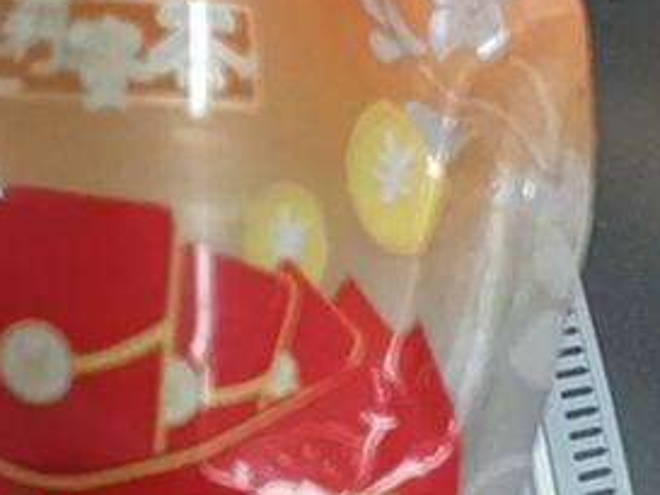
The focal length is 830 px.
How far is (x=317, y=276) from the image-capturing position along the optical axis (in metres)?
0.047

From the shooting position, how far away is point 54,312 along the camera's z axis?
0.137 feet

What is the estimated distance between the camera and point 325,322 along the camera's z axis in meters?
0.047

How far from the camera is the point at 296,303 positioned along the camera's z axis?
0.151 ft

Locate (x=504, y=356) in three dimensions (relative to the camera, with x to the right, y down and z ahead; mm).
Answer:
(12, 7, 55)

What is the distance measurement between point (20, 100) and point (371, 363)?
2.5cm

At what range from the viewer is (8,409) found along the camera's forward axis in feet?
0.138

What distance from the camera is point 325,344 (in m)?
0.047

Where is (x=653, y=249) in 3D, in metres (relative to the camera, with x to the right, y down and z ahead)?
(0.187, 0.006, 0.455)

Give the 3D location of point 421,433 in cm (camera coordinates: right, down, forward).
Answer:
(0.6, 1.1, 5.0)

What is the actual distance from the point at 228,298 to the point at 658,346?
43.3 cm

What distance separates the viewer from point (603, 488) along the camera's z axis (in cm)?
39.8

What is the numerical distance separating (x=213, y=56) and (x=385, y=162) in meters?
0.013

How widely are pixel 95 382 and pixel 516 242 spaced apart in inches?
1.18

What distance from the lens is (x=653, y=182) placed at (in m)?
0.473

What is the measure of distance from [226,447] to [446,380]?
1.5cm

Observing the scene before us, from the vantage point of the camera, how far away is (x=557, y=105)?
6.1cm
